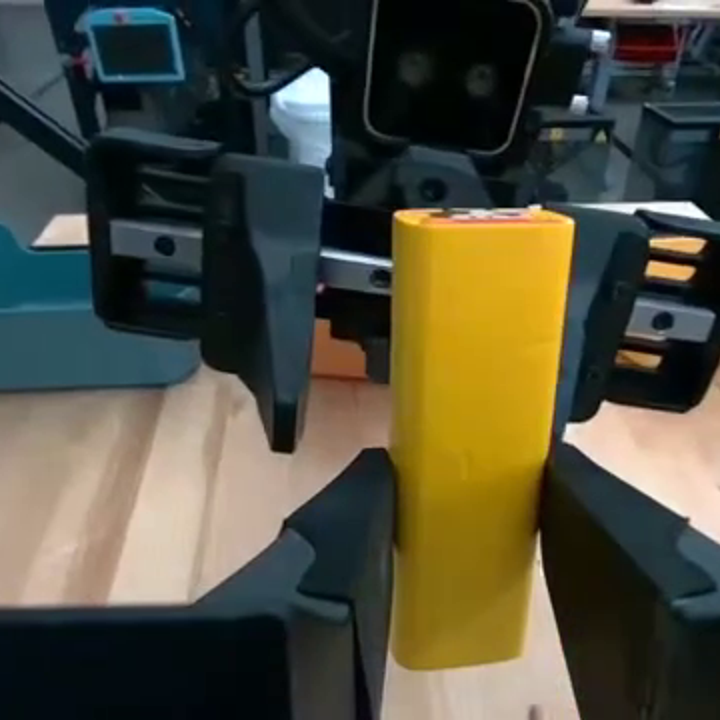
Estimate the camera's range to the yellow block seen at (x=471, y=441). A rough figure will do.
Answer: The depth is 0.09 meters.
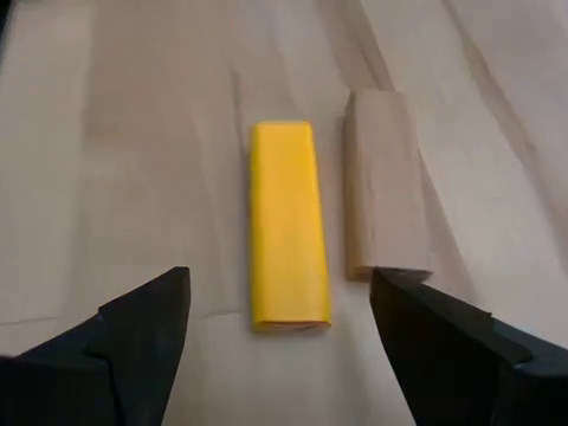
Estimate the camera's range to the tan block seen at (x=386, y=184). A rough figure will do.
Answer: The depth is 0.13 meters.
